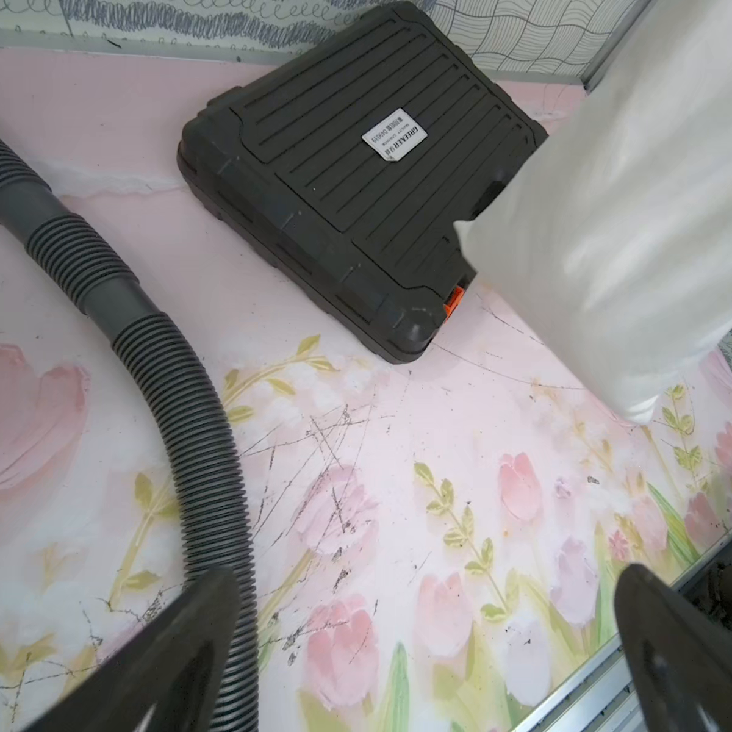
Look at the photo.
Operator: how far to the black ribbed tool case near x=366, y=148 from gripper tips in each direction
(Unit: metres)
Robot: I'd say 0.059 m to the left, 0.076 m up and 0.392 m forward.
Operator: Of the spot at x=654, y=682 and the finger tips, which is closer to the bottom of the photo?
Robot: The spot at x=654, y=682 is nearer the bottom of the photo than the finger tips.
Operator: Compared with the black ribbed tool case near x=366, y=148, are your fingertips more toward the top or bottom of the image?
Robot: The fingertips are nearer the bottom of the image than the black ribbed tool case near x=366, y=148.
